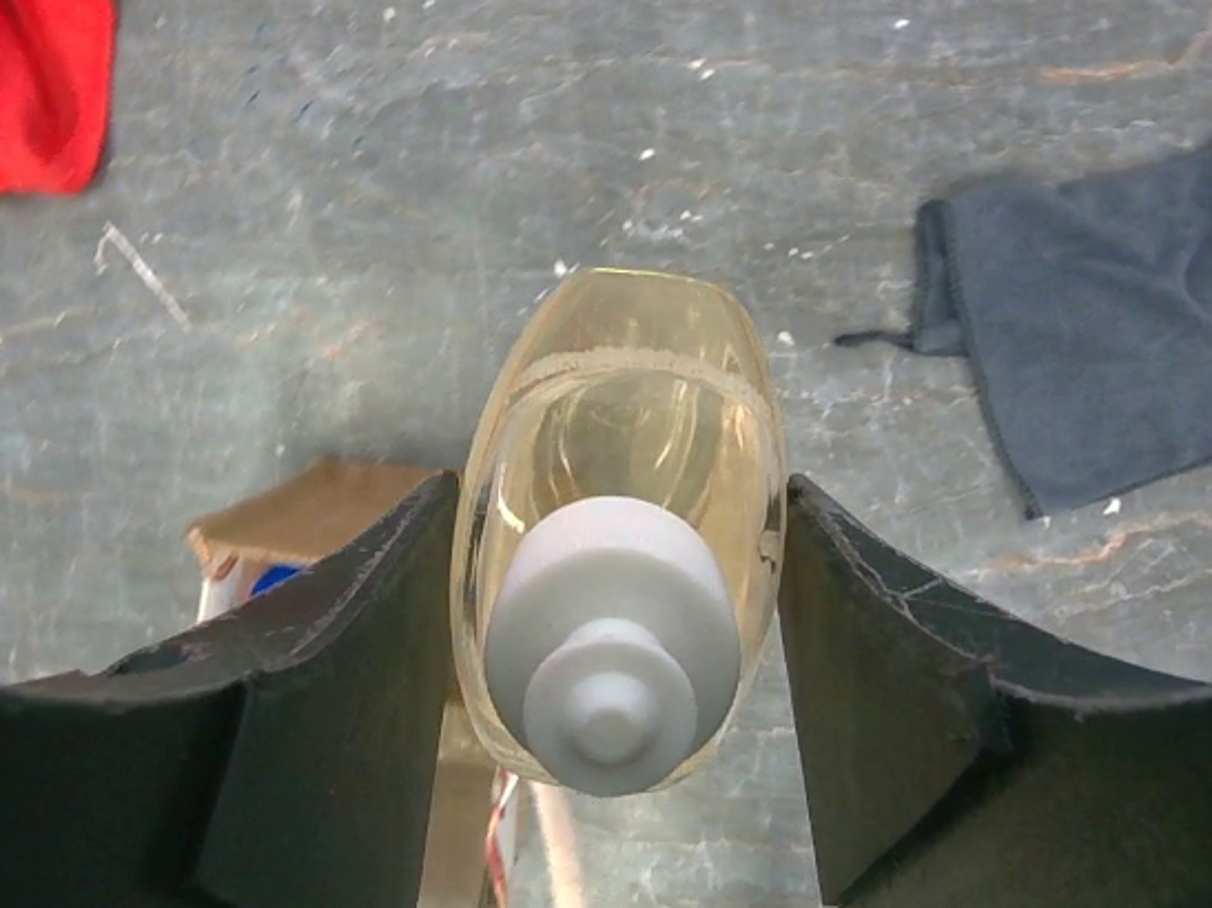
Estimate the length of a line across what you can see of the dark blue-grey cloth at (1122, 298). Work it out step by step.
True span ≈ 17.0 cm
Opposite edges: (1080, 181), (1185, 468)
Span in pixels = √((1185 - 1080)² + (468 - 181)²) = 306 px
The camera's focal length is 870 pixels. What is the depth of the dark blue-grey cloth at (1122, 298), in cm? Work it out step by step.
Distance = focal length × true span / span in pixels = 870 × 17.0 / 306 = 48.3 cm
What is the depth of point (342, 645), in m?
0.08
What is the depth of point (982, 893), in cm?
6.9
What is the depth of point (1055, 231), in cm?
45.3
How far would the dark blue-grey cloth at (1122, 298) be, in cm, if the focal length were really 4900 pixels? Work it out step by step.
Distance = focal length × true span / span in pixels = 4900 × 17.0 / 306 = 272.2 cm
